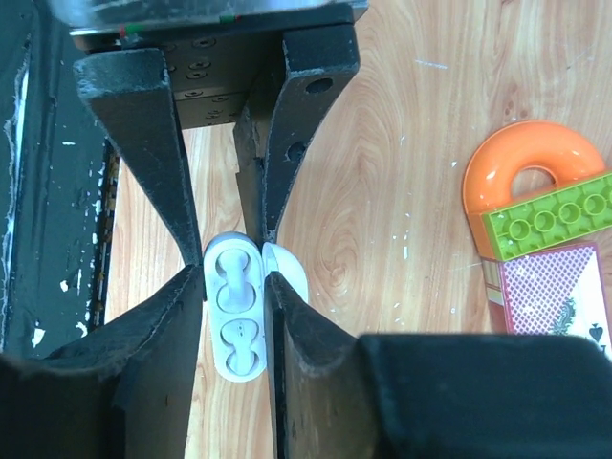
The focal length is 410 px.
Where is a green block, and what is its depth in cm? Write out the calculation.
Pixel: (600, 203)
Edge pixels: (560, 188), (576, 237)
Span in the image = √((576 − 560)² + (237 − 188)²) = 52 px
Physical span ≈ 3.3 cm
Depth = focal length × physical span / span in the image = 410 × 3.3 / 52 = 26.0 cm
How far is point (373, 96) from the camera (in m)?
0.285
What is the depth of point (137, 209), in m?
0.297
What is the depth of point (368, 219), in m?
0.290
